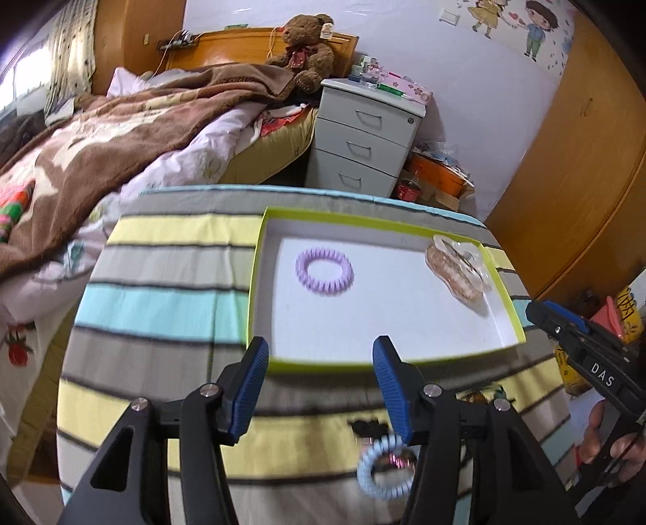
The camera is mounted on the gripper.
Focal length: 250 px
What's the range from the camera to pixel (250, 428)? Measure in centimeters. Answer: 14.4 centimeters.
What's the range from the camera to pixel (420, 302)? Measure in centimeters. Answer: 24.1 centimeters.
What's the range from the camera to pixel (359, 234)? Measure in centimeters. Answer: 27.0 centimeters.
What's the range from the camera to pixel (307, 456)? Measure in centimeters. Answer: 13.9 centimeters.
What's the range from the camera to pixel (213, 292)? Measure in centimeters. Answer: 20.3 centimeters.
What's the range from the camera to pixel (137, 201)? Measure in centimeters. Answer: 25.8 centimeters.
